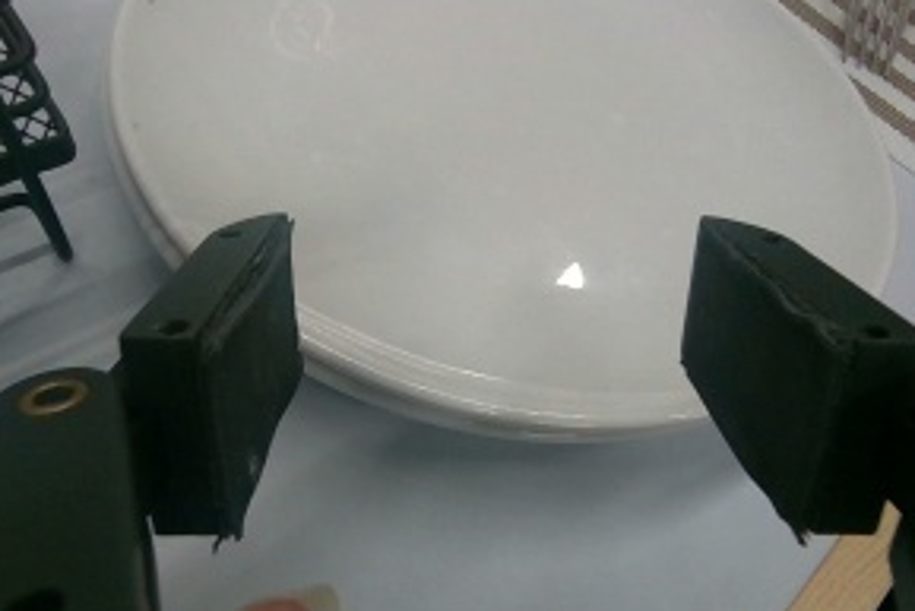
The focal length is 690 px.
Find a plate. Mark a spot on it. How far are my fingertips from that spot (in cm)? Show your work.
Where the fingertips would meet: at (512, 315), depth ≈ 11.2 cm
Plate: at (476, 134), depth ≈ 19.2 cm
Ahead = object depth - fingertip depth = 19.2 - 11.2 = 8.0 cm
Right of the fingertips ≈ -0.2 cm
Down from the fingertips ≈ -4.6 cm
Total distance = √(ahead² + right² + down²) = √(8.0² + (-0.2)² + (-4.6)²) = 9.2 cm
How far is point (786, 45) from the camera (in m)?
0.215
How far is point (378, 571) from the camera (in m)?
0.124
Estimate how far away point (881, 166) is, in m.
0.181
